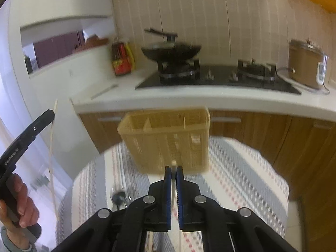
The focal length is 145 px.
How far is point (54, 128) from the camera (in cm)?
50.0
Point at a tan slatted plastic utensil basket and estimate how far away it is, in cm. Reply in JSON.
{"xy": [167, 141], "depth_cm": 28.2}
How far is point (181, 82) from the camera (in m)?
0.565
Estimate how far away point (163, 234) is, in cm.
24.0
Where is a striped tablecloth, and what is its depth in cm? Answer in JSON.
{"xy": [233, 183], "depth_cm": 30.3}
